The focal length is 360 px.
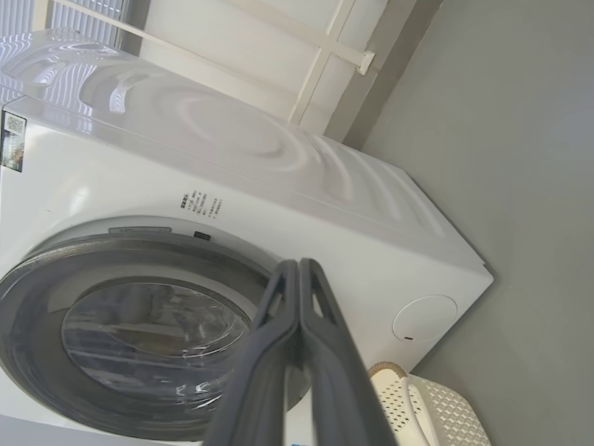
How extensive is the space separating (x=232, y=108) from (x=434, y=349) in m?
0.530

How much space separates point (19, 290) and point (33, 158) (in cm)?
16.1

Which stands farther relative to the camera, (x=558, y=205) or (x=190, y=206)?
(x=558, y=205)

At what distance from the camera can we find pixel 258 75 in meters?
1.088

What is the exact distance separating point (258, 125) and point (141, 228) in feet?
0.847

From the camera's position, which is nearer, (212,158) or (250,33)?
(212,158)

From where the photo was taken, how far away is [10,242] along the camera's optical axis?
416mm

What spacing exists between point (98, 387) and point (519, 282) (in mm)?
666

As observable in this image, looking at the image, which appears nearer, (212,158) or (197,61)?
(212,158)

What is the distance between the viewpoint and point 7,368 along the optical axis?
47.4cm

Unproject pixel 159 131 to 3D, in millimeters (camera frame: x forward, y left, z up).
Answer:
(420, 163, 108)

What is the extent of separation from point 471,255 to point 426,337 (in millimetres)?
157

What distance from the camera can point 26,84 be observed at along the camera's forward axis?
37.8 cm

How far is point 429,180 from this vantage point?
781 millimetres

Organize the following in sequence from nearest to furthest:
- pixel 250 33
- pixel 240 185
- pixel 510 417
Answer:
pixel 240 185 → pixel 510 417 → pixel 250 33

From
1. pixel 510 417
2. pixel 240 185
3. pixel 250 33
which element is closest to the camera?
pixel 240 185

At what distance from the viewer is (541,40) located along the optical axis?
1.972 feet

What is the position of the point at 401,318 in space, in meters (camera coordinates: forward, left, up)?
(0.559, -0.157, -0.144)

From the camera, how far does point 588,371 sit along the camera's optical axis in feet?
1.351

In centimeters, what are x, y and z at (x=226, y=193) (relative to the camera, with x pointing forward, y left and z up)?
(40.1, 8.0, 3.4)

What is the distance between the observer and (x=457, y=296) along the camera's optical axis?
0.544 metres

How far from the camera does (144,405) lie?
627mm

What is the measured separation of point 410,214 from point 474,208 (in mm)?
173
